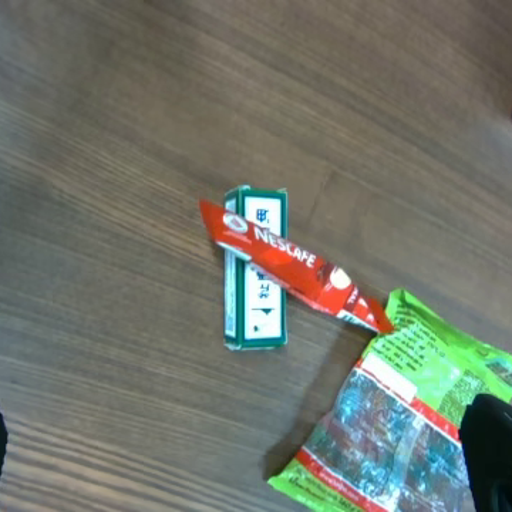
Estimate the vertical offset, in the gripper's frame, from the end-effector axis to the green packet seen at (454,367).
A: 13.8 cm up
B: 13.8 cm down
B
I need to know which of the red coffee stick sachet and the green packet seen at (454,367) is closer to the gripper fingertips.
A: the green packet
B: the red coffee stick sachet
B
